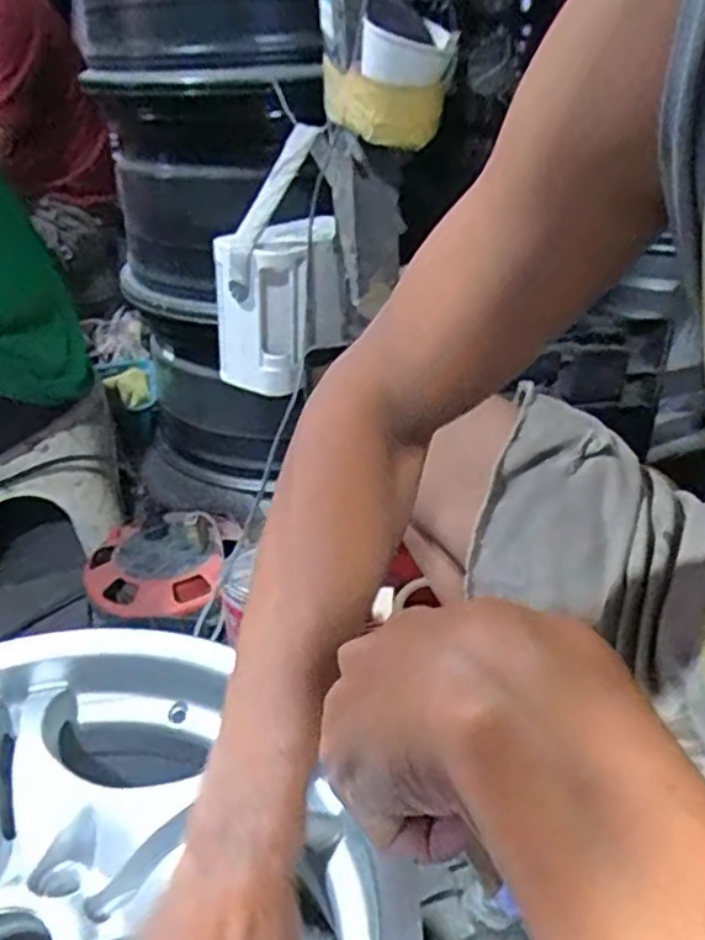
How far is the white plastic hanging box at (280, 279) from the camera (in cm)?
81.2
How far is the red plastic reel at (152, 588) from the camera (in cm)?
91.6
